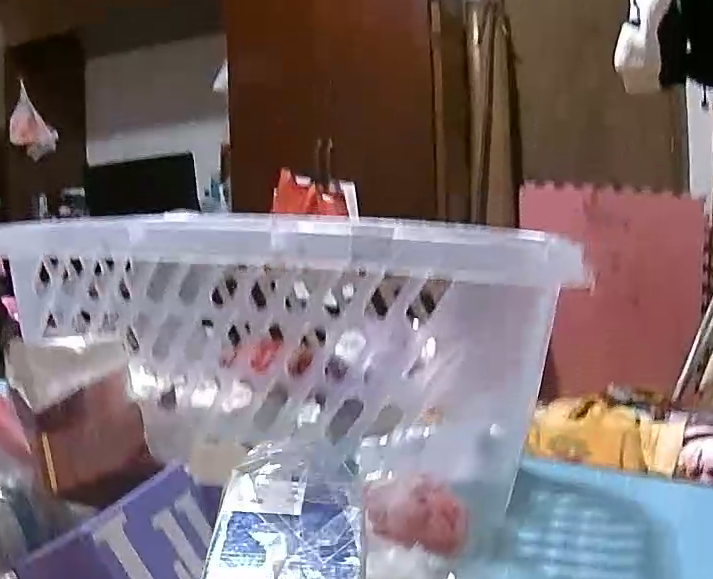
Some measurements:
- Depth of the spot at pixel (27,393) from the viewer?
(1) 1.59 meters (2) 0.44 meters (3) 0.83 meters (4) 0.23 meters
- (4) 0.23 meters
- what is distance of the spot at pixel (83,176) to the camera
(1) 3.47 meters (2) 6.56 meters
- (1) 3.47 meters
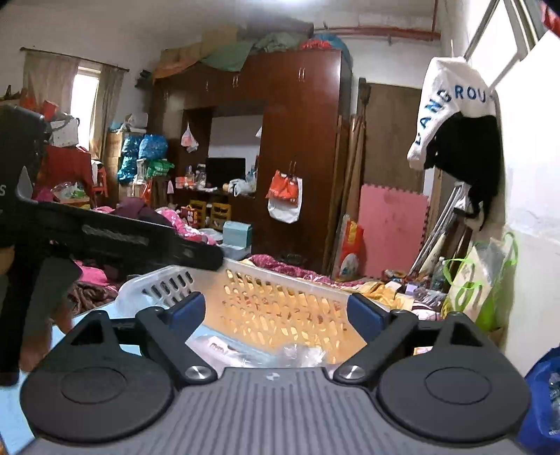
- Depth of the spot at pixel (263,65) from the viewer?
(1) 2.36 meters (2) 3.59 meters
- (1) 2.36 meters
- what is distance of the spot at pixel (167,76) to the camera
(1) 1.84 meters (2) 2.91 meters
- (2) 2.91 meters
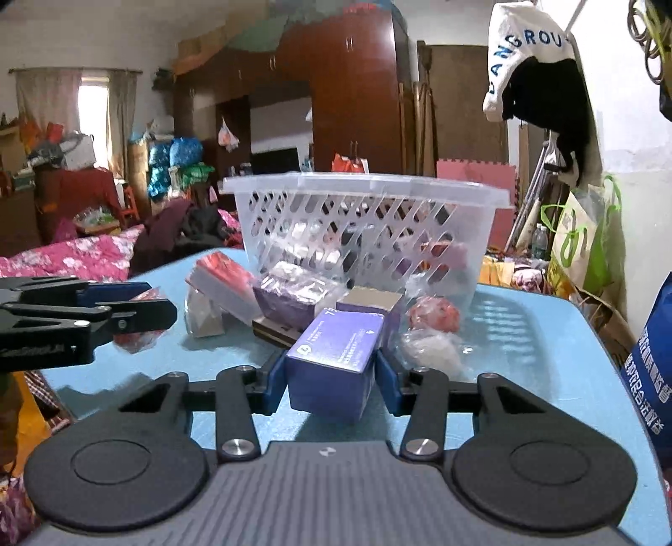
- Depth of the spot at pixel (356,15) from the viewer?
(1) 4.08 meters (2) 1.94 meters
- (2) 1.94 meters
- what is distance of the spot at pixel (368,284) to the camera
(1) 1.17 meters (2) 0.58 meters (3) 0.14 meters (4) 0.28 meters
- (4) 0.28 meters
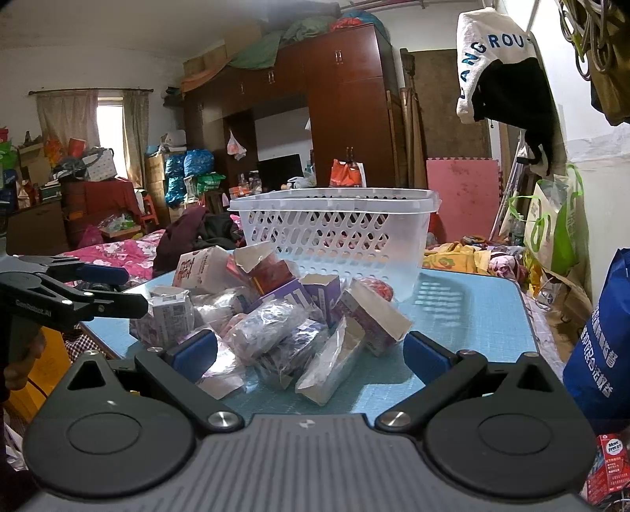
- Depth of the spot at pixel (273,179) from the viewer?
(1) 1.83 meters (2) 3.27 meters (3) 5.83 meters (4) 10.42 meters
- (2) 3.27 meters
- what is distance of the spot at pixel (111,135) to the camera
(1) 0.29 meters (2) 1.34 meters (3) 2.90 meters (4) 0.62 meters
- (3) 2.90 meters
